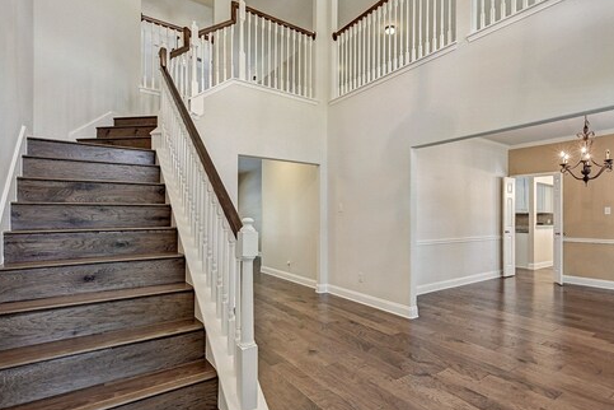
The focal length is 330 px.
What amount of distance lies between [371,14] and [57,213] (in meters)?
4.08

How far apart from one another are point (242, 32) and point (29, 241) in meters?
3.25

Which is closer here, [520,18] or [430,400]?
[430,400]

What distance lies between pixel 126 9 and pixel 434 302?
5.87 meters

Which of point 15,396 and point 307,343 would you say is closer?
point 15,396

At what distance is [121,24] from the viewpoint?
4.81 metres

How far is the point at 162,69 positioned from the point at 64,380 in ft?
8.95

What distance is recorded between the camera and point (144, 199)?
9.41 ft

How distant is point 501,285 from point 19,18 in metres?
6.80

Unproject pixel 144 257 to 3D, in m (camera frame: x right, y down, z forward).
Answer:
(-1.04, 0.34, 2.27)

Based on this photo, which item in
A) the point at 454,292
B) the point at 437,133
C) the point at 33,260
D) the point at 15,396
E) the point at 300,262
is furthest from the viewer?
the point at 300,262

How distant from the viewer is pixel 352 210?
473 centimetres

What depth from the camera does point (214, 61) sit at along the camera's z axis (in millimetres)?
4444

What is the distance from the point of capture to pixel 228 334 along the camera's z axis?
6.14 ft

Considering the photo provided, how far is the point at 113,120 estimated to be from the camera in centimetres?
453

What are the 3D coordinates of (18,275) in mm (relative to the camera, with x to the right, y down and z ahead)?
(-1532, 380, 1947)

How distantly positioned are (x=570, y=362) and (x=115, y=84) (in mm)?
5978

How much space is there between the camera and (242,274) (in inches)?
66.0

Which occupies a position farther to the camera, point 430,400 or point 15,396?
point 430,400

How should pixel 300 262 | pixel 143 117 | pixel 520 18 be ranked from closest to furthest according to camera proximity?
pixel 520 18 → pixel 143 117 → pixel 300 262

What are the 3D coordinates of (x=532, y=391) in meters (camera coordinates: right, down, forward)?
(1.60, 1.32, 2.21)

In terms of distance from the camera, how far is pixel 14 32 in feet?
8.81

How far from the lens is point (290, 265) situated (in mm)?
6257
